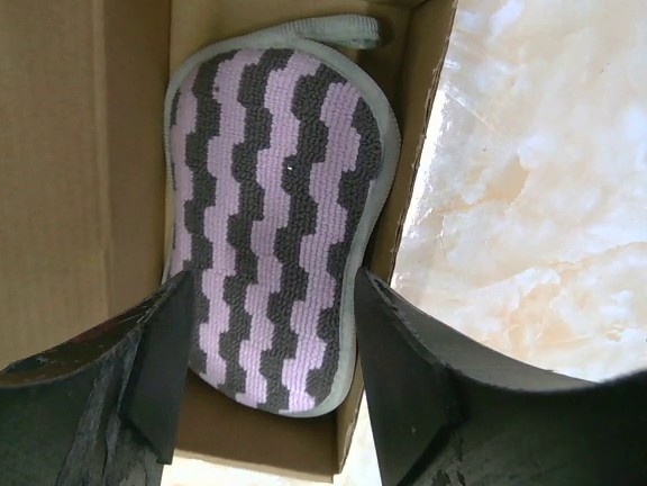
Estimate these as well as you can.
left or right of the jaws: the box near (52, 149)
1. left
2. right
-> 1
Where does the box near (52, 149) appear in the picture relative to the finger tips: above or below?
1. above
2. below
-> 1
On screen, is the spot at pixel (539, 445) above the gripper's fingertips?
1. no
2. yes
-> 1
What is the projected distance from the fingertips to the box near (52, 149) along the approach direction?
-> 1.6 cm
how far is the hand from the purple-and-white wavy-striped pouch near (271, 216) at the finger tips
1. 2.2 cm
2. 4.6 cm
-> 1
